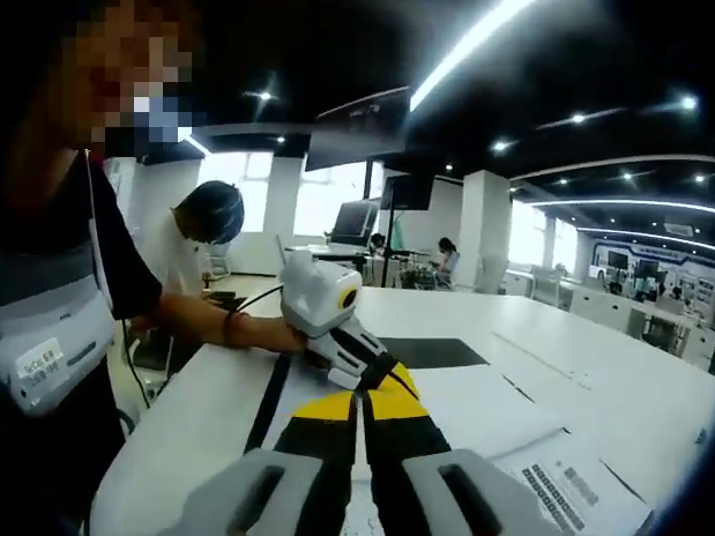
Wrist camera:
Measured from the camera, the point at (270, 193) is 4.46 m away.
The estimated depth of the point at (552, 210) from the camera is 4.60 m.
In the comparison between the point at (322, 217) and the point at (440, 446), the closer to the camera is the point at (440, 446).
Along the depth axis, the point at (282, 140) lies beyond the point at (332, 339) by 3.69 m.
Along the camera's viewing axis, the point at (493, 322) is 0.56 m out.
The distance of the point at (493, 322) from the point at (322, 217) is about 4.37 m.
